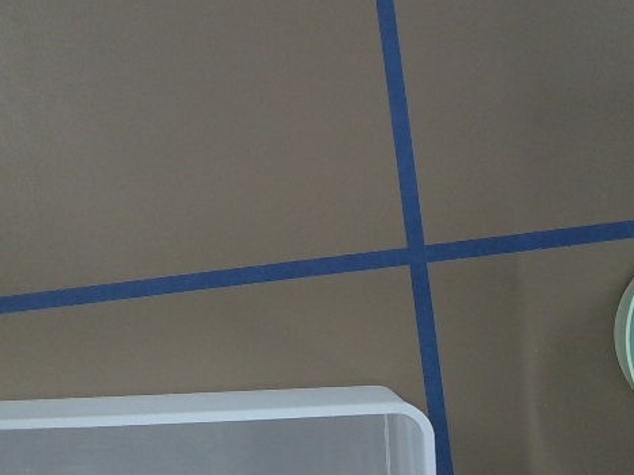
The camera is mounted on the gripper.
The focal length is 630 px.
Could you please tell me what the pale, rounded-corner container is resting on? It is resting on a brown surface marked with blue lines.
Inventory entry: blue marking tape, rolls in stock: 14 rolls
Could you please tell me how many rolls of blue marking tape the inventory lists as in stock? The inventory lists 14 rolls of blue marking tape in stock.
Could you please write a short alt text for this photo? A brown surface crossed by two blue lines, with part of a whitish bin at the lower left and a pale green curved edge at the right.
please estimate depth for the box at (163, 413)
Use a full sentence. The depth of the box at (163, 413) is 26.3 centimetres.
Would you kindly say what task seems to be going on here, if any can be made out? No clear task is visible.
